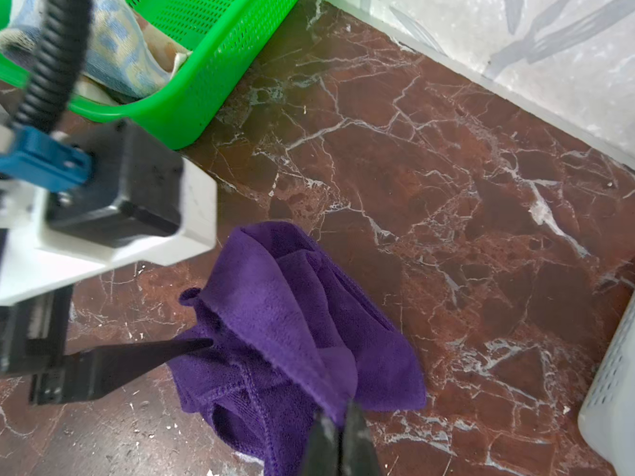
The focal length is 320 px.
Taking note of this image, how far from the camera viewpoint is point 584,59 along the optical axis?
316 millimetres

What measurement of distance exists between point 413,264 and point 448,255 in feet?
0.115

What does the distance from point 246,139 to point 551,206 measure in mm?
338

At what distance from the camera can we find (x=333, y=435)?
8.1 cm

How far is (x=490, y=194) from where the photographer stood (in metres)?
0.326

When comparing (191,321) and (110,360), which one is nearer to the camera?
(110,360)

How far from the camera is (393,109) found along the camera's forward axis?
377 millimetres

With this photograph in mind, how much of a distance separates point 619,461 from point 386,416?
0.492 feet

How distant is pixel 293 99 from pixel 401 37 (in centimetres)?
16.9

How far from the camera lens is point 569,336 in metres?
0.271

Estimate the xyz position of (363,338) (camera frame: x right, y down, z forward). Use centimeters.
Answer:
(3.7, 7.5, 25.7)

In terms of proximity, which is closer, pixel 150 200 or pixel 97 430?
pixel 150 200

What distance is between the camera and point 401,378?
0.255 metres

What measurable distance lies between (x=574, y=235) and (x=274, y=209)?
0.300m

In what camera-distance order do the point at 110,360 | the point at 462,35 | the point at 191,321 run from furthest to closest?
the point at 462,35, the point at 191,321, the point at 110,360

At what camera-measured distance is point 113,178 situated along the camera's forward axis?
0.320 feet

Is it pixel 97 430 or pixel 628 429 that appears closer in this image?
pixel 628 429

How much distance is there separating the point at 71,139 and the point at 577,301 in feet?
1.206

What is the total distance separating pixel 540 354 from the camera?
269mm

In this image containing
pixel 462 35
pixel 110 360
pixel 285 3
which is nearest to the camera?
pixel 110 360

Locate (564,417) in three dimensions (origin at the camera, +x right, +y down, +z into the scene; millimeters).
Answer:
(200, 135, 251)

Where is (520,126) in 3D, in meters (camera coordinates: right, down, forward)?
(0.230, -0.118, 0.350)

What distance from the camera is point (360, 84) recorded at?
1.301 ft
